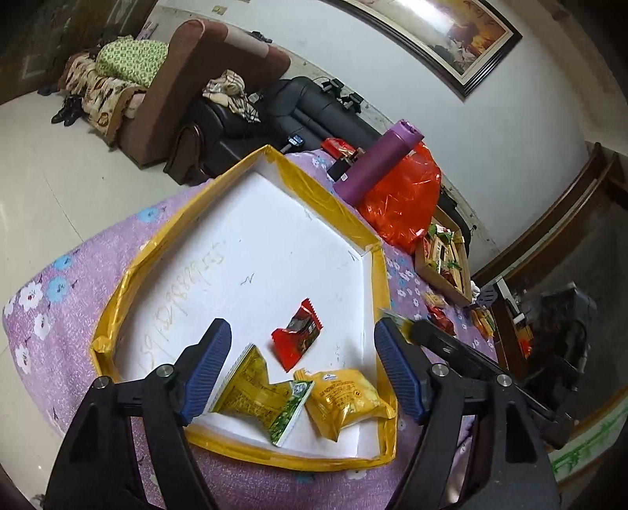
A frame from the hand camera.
**Say the depth of the yellow-green packet at 259,396.**
4.7 inches

**How far away from the viewer does the yellow packet at 342,400 sit?**
5.9 inches

**how far between the red packet at 296,339 and the yellow packet at 342,400**
2.3 inches

